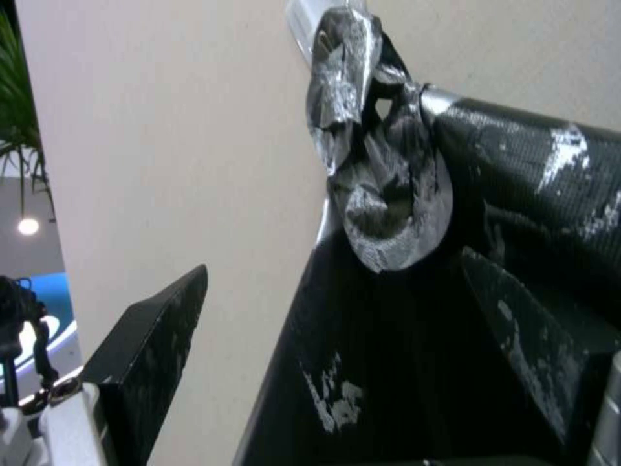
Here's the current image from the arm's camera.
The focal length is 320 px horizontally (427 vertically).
### what's the real distance the spot at pixel <93, 245> to the knot at <376, 162>
I need it in m.
0.489m.

### What's the camera depth reading for the knot at <376, 162>? I need it in m.
0.121m.

### Distance from the spot at pixel <383, 51> to the spot at pixel <216, 183>? I need it in m.
0.164m.

